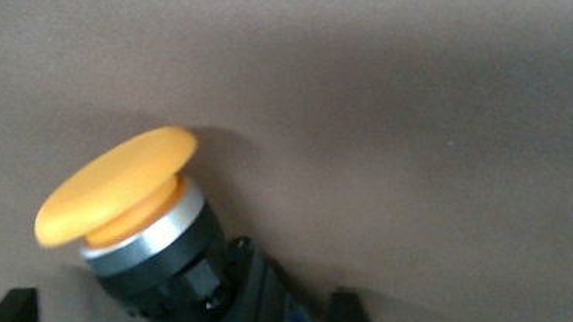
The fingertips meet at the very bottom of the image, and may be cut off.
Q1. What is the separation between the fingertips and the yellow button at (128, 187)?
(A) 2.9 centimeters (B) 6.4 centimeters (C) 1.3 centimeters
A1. B

